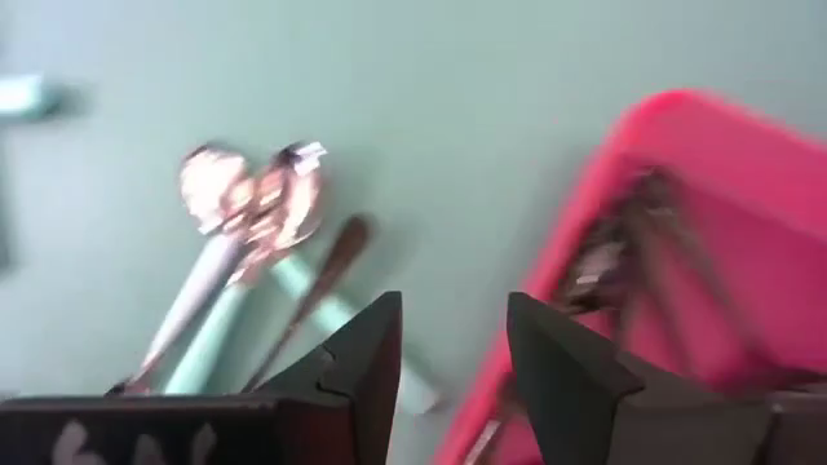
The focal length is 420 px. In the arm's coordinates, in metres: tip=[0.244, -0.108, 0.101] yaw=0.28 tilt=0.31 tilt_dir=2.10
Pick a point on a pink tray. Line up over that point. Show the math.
Pink tray: pixel (747, 168)
Going straight down, the gripper lands at: (454, 262)
Gap right in the picture ≈ 0.121 m
Gap up in the picture ≈ 0.044 m
Picture right, in the arm's axes = (cos(yaw), sin(yaw)) = (cos(0.28), sin(0.28)) = (0.961, 0.276)
Picture up, in the arm's axes = (-sin(yaw), cos(yaw)) = (-0.276, 0.961)
Move = gap right × picture right + gap up × picture up = 0.121 × (0.961, 0.276) + 0.044 × (-0.276, 0.961) = (0.104, 0.076) m
Goal = tip + move = (0.244, -0.108) + (0.104, 0.076) = (0.348, -0.032) m
Distance to move = √(0.104² + 0.076²) = 0.129 m
Already lined up (within 0.02 m)? 0.129 ≥ 0.02, so no
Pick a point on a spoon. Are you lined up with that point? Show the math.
Spoon: pixel (354, 234)
Going straight down, the gripper lands at: (454, 262)
Gap right in the picture ≈ -0.052 m
Gap up in the picture ≈ 0.015 m
Picture right, in the arm's axes = (cos(yaw), sin(yaw)) = (cos(0.28), sin(0.28)) = (0.961, 0.276)
Picture up, in the arm's axes = (-sin(yaw), cos(yaw)) = (-0.276, 0.961)
Move = gap right × picture right + gap up × picture up = -0.052 × (0.961, 0.276) + 0.015 × (-0.276, 0.961) = (-0.054, 0.000) m
Goal = tip + move = (0.244, -0.108) + (-0.054, 0.000) = (0.190, -0.108) m
Distance to move = √((-0.054)² + 0.000²) = 0.054 m
Lined up (within 0.02 m)? 0.054 ≥ 0.02, so no
